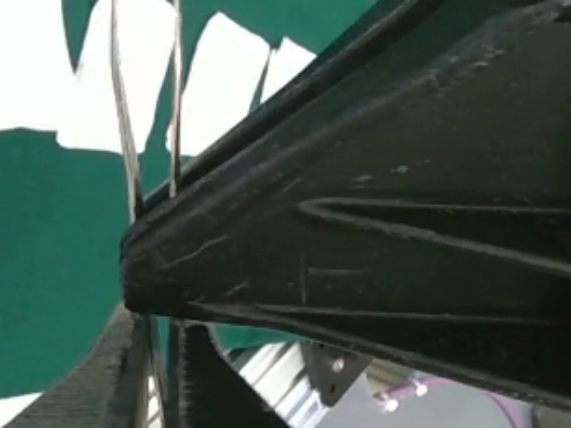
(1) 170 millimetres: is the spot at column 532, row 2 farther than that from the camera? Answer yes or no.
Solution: No
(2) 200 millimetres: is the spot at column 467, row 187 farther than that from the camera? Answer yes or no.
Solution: No
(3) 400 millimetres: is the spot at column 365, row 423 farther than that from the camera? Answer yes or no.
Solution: Yes
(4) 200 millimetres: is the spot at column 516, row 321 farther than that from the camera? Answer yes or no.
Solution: No
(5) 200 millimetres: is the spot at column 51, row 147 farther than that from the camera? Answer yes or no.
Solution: Yes
